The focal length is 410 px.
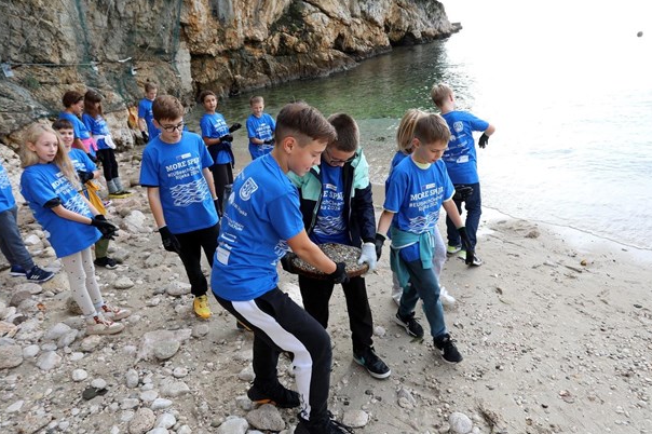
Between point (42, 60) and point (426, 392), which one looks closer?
point (426, 392)

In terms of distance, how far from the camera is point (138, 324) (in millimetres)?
3583

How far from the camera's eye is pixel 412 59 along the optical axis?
3217 centimetres

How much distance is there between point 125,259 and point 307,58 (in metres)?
26.2

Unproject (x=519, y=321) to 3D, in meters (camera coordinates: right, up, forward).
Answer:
(1.77, -0.95, 3.71)

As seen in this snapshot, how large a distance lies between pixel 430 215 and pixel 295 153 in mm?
1452

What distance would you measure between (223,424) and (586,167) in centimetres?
869

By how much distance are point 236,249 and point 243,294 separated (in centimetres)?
22

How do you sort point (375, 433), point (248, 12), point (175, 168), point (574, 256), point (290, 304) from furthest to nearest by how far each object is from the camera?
1. point (248, 12)
2. point (574, 256)
3. point (175, 168)
4. point (375, 433)
5. point (290, 304)

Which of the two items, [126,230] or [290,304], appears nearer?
[290,304]

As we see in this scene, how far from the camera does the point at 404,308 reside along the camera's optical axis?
11.6 ft

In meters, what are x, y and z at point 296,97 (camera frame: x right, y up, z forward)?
(-1.54, 6.31, 21.14)

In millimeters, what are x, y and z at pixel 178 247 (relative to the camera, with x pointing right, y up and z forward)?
(-1222, -251, 3414)

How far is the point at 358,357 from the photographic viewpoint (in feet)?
10.1

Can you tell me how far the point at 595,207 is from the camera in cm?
659

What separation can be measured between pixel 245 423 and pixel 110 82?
11.1 meters

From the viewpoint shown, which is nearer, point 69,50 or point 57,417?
point 57,417

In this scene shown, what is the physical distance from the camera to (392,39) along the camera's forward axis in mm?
42345

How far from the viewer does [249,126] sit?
6765 millimetres

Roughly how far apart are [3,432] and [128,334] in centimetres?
101

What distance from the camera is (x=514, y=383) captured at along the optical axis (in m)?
2.98

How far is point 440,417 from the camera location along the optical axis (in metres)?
2.68

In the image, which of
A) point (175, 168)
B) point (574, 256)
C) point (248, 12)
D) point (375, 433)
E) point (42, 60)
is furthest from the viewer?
point (248, 12)
